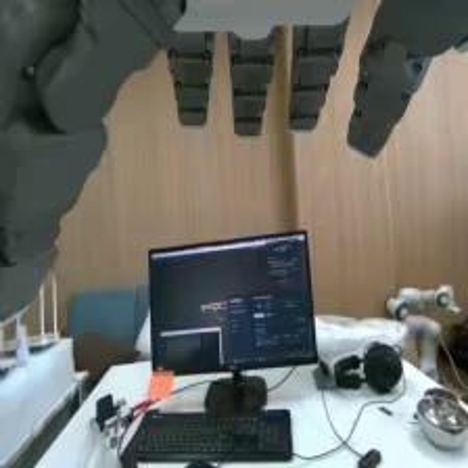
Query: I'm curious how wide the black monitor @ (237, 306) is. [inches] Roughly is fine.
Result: About 21 in.
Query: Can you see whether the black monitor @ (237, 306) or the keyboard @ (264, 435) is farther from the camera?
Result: Looks like the black monitor.
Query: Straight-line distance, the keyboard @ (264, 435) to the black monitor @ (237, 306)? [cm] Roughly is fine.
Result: Estimated: 30 cm.
